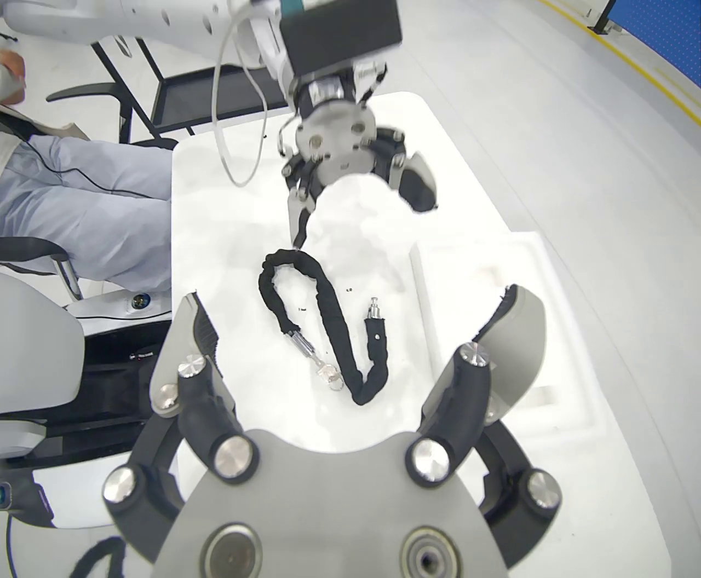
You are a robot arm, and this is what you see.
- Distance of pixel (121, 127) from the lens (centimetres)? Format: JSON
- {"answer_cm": 75.8}
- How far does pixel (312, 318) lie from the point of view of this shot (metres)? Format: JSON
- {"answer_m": 0.410}
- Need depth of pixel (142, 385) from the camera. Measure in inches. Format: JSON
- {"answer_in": 26.7}
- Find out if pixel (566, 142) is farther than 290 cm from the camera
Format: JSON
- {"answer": false}
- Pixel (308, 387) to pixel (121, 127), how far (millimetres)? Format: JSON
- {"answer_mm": 952}
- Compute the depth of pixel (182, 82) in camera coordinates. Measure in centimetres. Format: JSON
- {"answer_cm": 106.8}
